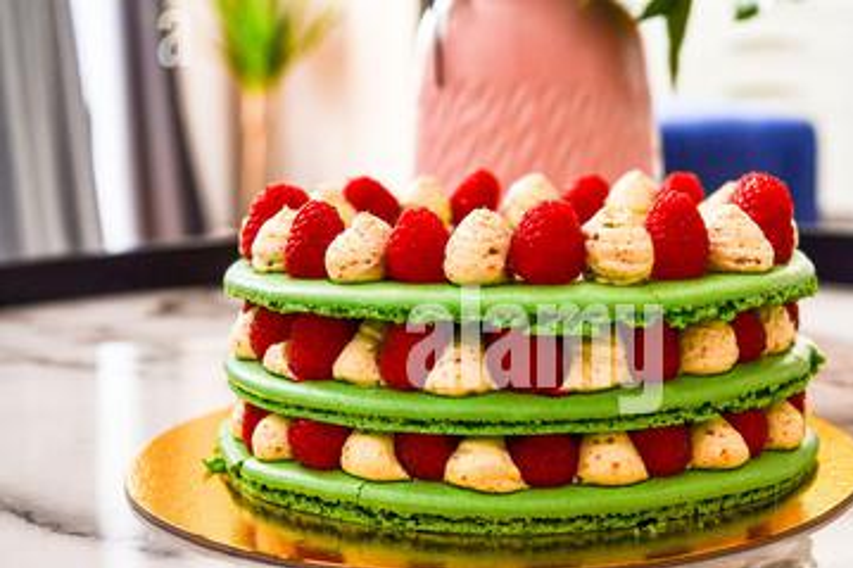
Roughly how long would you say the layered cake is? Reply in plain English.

0.180 m end to end.

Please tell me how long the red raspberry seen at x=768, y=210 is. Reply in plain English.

Estimated 0.031 m.

